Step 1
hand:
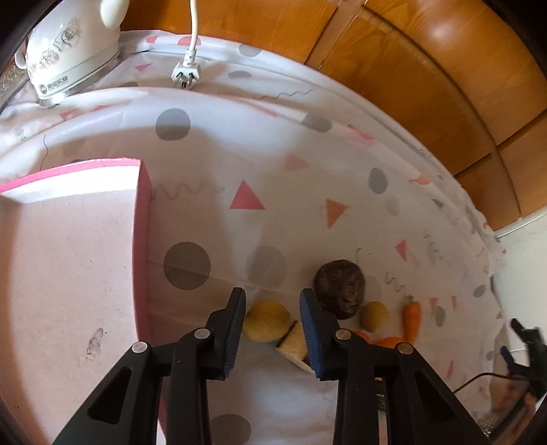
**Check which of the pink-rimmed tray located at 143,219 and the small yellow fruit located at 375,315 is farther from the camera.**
The small yellow fruit

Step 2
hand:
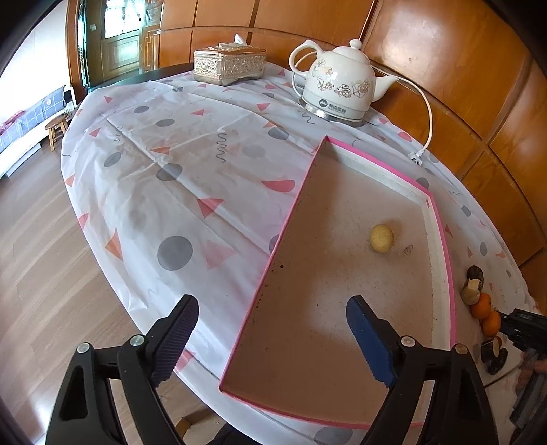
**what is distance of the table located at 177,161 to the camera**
21.5 centimetres

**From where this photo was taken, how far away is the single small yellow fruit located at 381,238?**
18.2 centimetres

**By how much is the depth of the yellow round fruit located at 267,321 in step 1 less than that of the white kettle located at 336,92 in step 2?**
20.3 centimetres

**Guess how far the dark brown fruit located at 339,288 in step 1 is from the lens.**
13.6 centimetres

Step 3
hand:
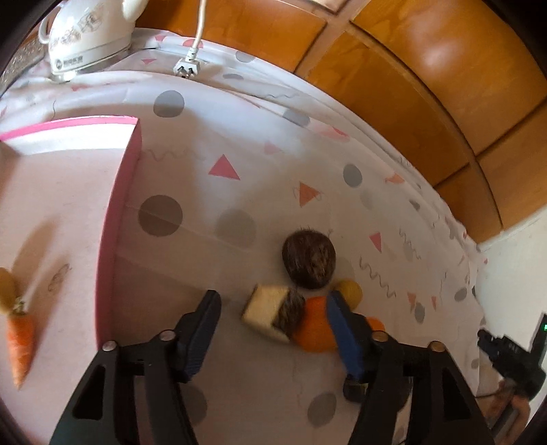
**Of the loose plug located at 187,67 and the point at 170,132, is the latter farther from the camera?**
Nope

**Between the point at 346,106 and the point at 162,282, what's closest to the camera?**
The point at 162,282

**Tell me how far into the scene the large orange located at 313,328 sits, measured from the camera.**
11.4 centimetres

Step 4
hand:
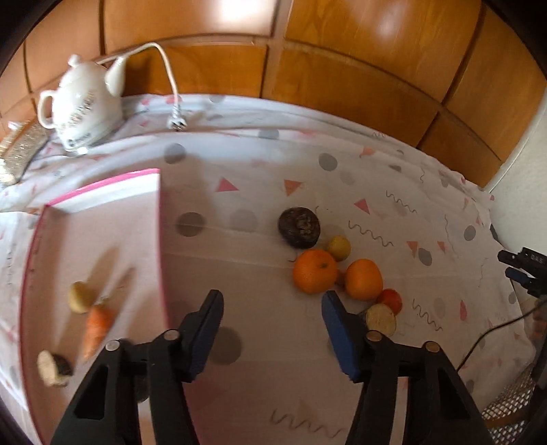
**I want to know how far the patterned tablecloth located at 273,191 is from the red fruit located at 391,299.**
17.8 centimetres

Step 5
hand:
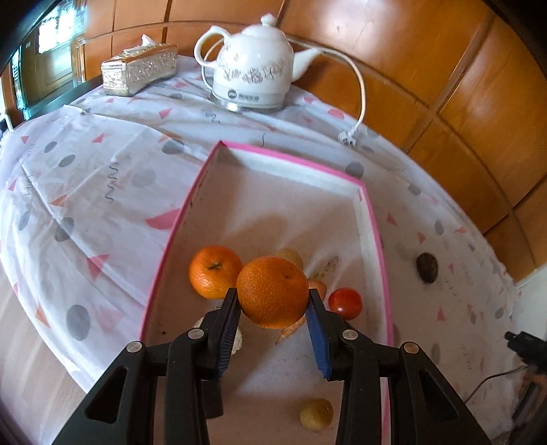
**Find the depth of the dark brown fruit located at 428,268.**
23.1 centimetres

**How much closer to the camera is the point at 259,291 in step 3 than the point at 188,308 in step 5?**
2.7 centimetres

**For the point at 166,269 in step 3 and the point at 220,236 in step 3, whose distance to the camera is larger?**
The point at 220,236 in step 3

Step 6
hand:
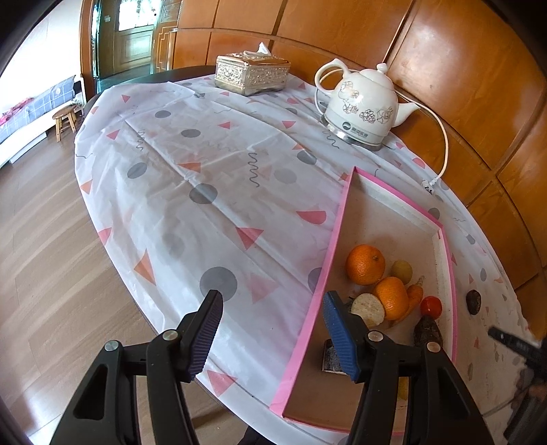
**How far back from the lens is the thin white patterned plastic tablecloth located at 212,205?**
20.5 centimetres

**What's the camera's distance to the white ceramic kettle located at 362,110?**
32.2 centimetres

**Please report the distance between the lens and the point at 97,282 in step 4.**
14.5 centimetres

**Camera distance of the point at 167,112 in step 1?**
13.4 centimetres

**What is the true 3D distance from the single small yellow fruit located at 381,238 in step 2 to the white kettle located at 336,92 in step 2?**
31.0 centimetres

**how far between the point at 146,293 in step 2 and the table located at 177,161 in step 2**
15.0 centimetres

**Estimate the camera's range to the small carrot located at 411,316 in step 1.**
16.8 centimetres

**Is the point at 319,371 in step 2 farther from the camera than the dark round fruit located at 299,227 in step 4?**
Nope

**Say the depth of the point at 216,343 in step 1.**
7.0 centimetres

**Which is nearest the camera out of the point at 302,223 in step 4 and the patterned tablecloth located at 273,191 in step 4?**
The point at 302,223 in step 4

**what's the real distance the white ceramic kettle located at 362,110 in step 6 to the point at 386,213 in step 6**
21.8 centimetres

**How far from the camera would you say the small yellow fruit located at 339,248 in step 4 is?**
20.1 centimetres

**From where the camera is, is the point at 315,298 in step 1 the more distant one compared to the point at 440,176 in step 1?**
Nope

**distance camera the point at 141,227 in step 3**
11.4 centimetres

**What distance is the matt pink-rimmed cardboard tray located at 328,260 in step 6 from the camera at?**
17.2 centimetres

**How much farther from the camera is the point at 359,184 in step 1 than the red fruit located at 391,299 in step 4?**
3.3 centimetres

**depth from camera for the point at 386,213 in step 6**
27.0 centimetres

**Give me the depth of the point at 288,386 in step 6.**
10.9 centimetres

